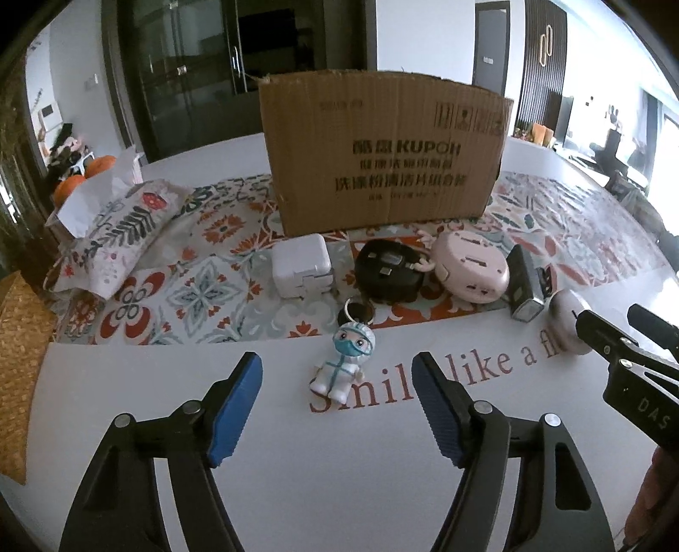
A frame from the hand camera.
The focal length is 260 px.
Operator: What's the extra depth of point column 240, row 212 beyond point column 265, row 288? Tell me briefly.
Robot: Close to 82 mm.
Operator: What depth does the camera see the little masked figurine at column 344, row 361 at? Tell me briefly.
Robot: Around 148 mm.
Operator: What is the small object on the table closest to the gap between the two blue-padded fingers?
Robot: A small figurine keychain
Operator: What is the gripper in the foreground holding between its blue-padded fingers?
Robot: Nothing, it's empty
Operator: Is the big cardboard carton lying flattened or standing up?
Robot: Standing up
